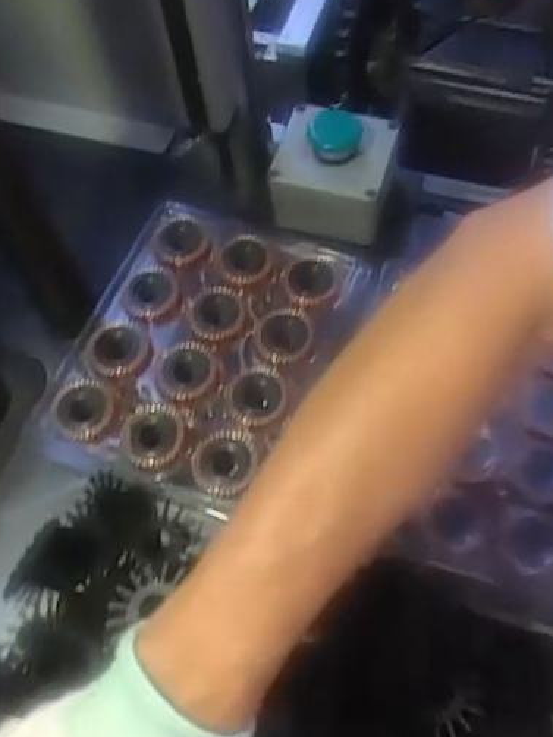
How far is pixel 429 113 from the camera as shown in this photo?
2.793ft

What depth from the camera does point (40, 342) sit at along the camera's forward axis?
0.594 meters

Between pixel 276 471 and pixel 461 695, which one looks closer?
pixel 276 471

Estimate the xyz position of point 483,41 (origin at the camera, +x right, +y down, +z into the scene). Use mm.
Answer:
(227, -358, 874)

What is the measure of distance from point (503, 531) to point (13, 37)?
51.3 centimetres

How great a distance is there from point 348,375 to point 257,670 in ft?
0.393

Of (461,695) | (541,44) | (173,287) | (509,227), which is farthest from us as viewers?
(541,44)

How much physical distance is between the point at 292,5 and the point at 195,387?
1.381 ft

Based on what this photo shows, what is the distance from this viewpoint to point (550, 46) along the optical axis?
904 millimetres

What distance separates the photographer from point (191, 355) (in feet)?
1.705

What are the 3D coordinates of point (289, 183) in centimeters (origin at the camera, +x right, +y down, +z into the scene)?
(0.9, -12.8, 56.9)

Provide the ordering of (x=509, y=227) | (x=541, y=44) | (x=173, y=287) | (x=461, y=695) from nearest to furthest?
(x=509, y=227), (x=461, y=695), (x=173, y=287), (x=541, y=44)

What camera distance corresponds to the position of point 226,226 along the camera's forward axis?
580 mm

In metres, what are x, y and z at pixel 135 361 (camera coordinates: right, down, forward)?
(-0.086, -0.005, 0.520)

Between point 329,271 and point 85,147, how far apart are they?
235mm

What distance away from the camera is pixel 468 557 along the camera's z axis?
1.636 ft

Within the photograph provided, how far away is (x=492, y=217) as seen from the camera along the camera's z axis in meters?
0.339

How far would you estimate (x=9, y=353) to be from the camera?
596mm

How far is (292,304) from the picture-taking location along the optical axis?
0.532 metres

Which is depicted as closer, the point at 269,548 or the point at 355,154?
the point at 269,548

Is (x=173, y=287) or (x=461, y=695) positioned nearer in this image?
(x=461, y=695)

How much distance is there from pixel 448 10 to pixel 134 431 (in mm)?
656
